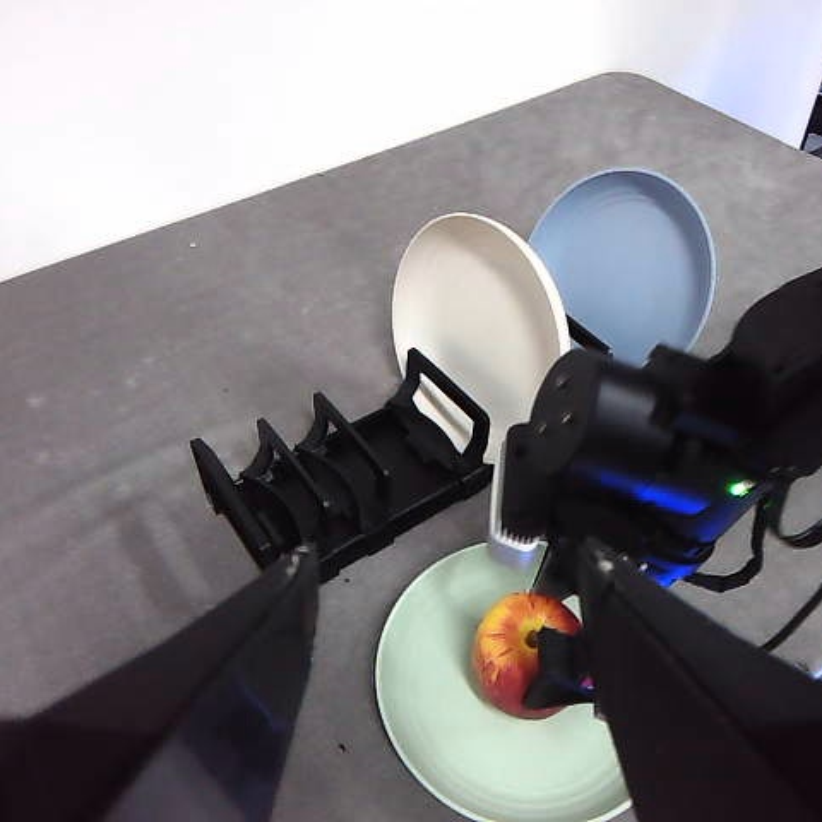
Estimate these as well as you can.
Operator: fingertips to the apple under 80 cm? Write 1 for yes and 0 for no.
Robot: 1
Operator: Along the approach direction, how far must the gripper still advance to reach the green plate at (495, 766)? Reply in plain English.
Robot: The green plate is 27.4 cm ahead.
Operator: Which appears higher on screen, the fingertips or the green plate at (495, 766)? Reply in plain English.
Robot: In the picture, the fingertips appear higher than the green plate at (495, 766).
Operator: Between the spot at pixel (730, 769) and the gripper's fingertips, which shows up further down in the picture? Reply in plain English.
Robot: In the picture, the spot at pixel (730, 769) appears further down.
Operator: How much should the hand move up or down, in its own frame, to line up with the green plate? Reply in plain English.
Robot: Go 30.7 cm down.
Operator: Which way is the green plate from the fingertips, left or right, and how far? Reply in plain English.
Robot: About 2.8 cm to the right.
